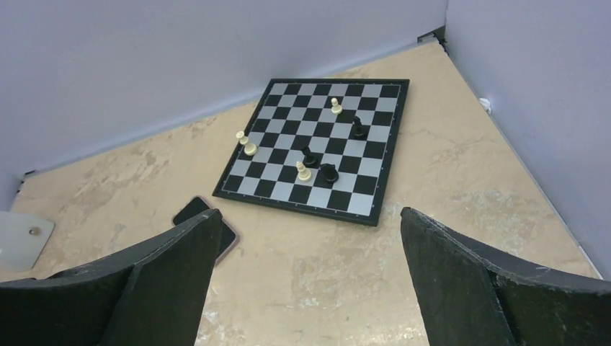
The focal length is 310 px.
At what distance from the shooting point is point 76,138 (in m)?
0.795

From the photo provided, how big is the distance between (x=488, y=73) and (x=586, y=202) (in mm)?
272

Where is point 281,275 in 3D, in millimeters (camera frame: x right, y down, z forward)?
(-48, 156, 497)

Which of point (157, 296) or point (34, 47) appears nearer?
point (157, 296)

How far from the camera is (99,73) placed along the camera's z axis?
662 millimetres

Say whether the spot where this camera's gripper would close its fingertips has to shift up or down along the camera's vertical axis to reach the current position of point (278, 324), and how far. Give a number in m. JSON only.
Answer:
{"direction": "down", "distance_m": 0.191}

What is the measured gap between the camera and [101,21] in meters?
0.578

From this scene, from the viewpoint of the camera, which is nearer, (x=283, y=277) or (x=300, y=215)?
(x=283, y=277)

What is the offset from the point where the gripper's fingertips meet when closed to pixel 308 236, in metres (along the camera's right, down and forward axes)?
(-0.002, 0.072, 0.372)

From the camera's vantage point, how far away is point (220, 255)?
21.15 inches

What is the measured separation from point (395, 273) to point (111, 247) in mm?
551

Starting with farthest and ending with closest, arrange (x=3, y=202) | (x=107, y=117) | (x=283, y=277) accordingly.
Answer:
(x=3, y=202) > (x=107, y=117) > (x=283, y=277)

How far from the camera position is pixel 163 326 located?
0.092m

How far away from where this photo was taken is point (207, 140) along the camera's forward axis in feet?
2.337

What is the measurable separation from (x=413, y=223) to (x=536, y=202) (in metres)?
0.427

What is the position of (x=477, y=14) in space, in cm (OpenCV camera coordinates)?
(28.9, -28.3, 53.8)

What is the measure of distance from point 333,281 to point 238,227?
0.668 feet

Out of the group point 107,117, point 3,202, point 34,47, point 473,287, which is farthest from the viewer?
point 3,202

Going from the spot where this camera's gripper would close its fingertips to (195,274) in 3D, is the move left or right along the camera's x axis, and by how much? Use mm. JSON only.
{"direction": "left", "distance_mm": 41}

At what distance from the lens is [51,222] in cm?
69.5

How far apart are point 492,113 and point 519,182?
157mm

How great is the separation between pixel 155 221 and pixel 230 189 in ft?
0.586

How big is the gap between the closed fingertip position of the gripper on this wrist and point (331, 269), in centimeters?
35.3

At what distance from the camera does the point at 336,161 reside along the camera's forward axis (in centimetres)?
55.8

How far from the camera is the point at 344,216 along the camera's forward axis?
49.9cm

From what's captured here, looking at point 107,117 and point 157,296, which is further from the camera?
point 107,117

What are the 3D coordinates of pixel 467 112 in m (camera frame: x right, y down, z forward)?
(0.284, -0.118, 0.563)
